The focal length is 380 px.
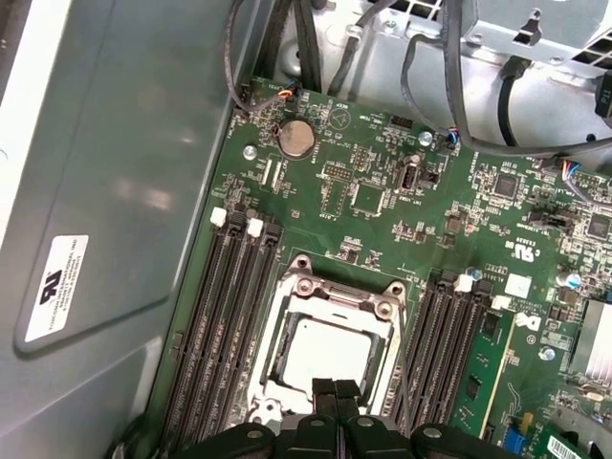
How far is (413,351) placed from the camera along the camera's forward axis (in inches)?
8.29

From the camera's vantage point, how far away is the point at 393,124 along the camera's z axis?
21.3 cm

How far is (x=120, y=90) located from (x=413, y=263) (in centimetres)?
16.7

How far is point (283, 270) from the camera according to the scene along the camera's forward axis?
0.709 feet

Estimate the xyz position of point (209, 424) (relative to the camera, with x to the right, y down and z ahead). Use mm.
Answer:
(-55, 109, 215)

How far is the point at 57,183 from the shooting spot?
0.313 feet

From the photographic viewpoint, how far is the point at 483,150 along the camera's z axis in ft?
0.677

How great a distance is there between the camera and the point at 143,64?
11.8cm

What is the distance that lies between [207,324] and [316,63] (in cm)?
16.6

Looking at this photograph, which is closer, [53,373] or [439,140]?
[53,373]

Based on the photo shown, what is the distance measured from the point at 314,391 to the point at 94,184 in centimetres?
9.8

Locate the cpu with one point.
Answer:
[325, 349]

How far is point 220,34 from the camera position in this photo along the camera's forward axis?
0.173 m

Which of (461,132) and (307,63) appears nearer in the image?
(461,132)

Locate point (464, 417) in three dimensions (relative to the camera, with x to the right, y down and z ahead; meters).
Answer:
(0.084, 0.097, 0.198)

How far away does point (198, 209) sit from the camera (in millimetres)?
211

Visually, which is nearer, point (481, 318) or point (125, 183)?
point (125, 183)

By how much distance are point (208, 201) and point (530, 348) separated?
203mm
